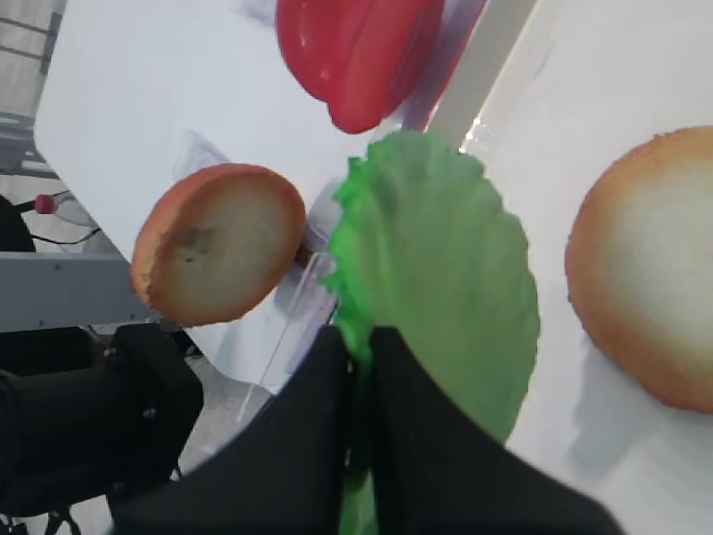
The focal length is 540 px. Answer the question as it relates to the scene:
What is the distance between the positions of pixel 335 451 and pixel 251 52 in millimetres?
335

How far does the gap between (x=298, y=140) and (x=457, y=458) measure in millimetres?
285

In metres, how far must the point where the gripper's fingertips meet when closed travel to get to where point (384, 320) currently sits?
0.01

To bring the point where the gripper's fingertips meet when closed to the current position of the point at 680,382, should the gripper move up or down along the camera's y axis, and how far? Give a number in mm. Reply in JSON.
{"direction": "down", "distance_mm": 21}

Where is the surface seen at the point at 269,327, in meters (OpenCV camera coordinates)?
(-0.057, 0.048, 0.341)

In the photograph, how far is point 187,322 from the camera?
0.922ft

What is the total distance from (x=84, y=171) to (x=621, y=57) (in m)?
0.45

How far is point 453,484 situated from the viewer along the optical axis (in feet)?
0.20

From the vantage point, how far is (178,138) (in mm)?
408

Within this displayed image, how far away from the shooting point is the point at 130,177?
44.8cm

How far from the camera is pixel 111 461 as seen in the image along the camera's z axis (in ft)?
1.22

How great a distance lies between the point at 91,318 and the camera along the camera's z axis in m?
0.85

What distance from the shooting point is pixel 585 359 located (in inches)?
8.91

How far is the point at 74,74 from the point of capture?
1.677 feet

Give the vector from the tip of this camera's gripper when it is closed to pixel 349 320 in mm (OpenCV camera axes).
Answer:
(-2, -10, -4)

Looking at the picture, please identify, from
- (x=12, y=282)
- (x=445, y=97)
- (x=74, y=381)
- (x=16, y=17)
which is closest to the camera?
(x=445, y=97)

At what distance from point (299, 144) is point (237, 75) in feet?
0.26

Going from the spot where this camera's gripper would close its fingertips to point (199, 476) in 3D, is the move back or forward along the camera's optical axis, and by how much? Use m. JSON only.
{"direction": "back", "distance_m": 0.058}

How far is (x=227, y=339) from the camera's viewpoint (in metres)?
0.36

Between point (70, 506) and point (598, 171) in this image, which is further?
point (70, 506)

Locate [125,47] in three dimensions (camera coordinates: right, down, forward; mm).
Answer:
(-195, -170, 457)

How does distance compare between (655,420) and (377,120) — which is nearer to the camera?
(655,420)

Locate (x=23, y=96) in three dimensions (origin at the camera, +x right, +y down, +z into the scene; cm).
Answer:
(-156.5, -71.9, 255.5)

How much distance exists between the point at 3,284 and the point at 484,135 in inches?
28.62

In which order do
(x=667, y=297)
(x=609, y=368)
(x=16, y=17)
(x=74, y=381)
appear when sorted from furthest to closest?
1. (x=16, y=17)
2. (x=74, y=381)
3. (x=609, y=368)
4. (x=667, y=297)

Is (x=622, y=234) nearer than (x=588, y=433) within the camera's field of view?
Yes

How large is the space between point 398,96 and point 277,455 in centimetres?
22.4
